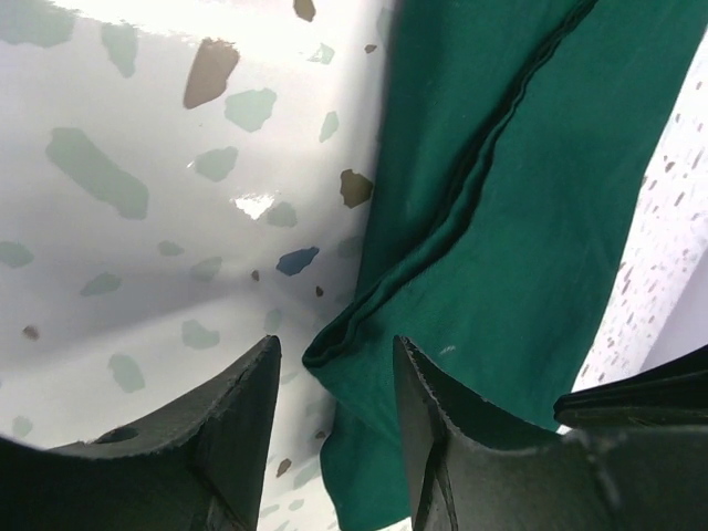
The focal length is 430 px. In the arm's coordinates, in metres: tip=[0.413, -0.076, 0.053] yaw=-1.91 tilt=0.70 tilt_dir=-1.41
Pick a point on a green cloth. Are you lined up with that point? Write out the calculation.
Green cloth: pixel (529, 105)
Spot straight below the gripper: (325, 329)
Offset right in the image ~ 0.122 m
Offset up in the image ~ 0.063 m
Image right, in the arm's axes = (cos(yaw), sin(yaw)) = (cos(-1.91), sin(-1.91)) = (-0.333, -0.943)
Image up, in the arm's axes = (-sin(yaw), cos(yaw)) = (0.943, -0.333)
Move = offset right * image right + offset up * image up = 0.122 * (-0.333, -0.943) + 0.063 * (0.943, -0.333) = (0.019, -0.136) m
Goal = tip + move = (0.413, -0.076) + (0.019, -0.136) = (0.432, -0.212) m
Distance to move = sqrt(0.019**2 + (-0.136)**2) = 0.137 m
Lined up (within 0.02 m)? 0.137 >= 0.02, so no
